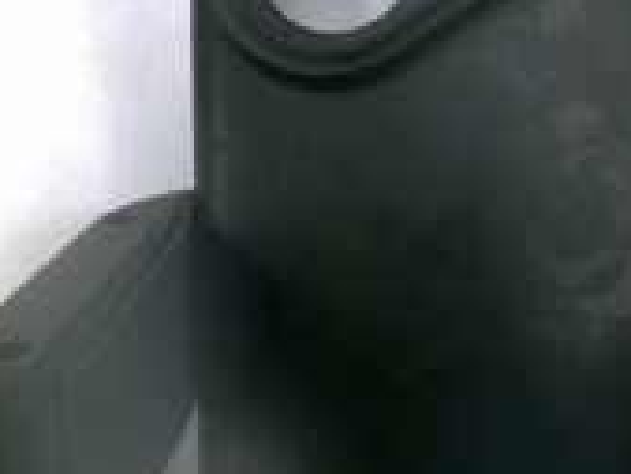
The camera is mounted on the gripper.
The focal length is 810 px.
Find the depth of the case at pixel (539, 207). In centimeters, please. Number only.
7.7
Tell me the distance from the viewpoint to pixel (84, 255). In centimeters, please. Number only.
7.9
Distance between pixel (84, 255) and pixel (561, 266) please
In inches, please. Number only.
1.8
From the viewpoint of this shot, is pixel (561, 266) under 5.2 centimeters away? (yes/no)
no
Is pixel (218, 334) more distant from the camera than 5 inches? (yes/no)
no
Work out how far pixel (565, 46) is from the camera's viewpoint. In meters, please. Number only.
0.075
